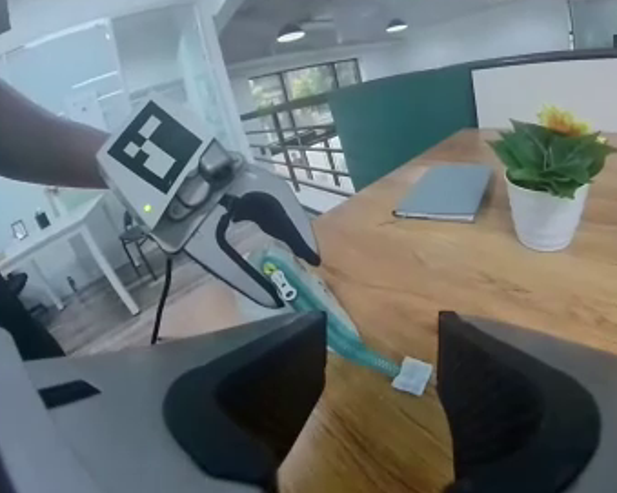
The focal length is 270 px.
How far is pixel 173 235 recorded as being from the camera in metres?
0.229

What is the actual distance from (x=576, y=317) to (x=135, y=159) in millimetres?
406

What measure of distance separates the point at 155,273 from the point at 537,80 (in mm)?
2787

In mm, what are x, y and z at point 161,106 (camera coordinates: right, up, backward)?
(-119, 100, -192)

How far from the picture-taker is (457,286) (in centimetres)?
30.2

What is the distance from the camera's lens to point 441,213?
0.419 meters

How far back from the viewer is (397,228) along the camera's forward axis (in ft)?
1.486

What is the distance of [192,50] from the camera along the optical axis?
2731mm

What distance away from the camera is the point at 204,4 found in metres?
2.222

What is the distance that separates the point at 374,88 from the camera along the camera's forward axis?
0.958 m

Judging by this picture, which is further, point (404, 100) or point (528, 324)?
point (404, 100)

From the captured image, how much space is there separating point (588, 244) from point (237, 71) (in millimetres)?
5026

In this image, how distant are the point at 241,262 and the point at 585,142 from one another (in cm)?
36.0

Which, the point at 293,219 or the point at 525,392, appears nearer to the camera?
the point at 525,392

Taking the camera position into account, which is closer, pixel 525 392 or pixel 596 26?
pixel 525 392

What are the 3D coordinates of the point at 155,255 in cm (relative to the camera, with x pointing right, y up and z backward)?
(-146.3, -13.0, -266.1)

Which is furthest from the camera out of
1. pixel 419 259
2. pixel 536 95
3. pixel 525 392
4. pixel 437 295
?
pixel 536 95

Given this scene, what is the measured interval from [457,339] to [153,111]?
237mm

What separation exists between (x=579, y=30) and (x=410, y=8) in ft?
11.576

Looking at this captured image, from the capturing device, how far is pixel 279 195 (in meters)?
0.267

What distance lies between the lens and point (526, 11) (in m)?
2.780

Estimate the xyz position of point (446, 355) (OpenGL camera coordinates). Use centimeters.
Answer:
(4.9, -4.3, -9.5)

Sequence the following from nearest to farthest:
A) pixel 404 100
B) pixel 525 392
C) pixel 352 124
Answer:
pixel 525 392 < pixel 404 100 < pixel 352 124
